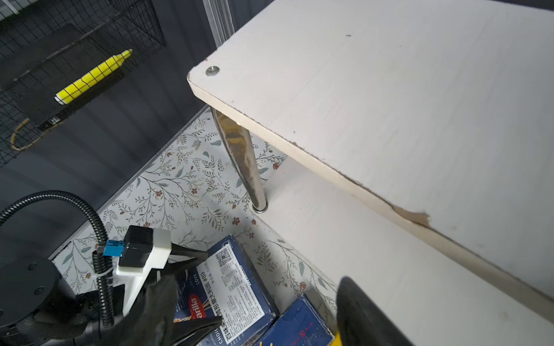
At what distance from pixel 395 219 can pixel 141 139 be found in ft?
2.08

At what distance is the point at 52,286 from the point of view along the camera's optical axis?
7.76 inches

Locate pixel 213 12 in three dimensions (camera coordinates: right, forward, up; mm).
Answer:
(-169, 570, 398)

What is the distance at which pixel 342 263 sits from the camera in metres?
0.38

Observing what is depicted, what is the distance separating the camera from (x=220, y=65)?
18.8 centimetres

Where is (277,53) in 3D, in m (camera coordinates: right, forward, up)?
(-0.001, 0.189, 0.095)

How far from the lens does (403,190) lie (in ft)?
0.41

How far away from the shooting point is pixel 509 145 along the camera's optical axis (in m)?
0.13

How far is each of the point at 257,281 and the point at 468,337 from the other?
282 mm

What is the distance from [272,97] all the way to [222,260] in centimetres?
29.8

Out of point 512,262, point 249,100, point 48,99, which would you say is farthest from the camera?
point 48,99

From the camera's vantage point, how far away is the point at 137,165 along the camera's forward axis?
60.6 centimetres

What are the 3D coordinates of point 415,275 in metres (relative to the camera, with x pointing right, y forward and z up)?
(0.200, 0.364, -0.140)

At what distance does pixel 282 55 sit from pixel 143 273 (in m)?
0.25

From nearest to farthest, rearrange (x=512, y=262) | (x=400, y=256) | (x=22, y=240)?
(x=512, y=262) → (x=400, y=256) → (x=22, y=240)

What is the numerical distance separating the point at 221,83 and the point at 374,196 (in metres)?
0.14

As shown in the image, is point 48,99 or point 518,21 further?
point 48,99

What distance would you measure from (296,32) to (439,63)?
11.2cm

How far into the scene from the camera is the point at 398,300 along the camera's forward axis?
0.35 m

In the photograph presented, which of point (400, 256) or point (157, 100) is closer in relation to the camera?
point (400, 256)

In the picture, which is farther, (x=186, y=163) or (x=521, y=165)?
(x=186, y=163)

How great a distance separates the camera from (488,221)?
0.383 ft

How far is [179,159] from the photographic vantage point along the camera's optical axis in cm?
57.3
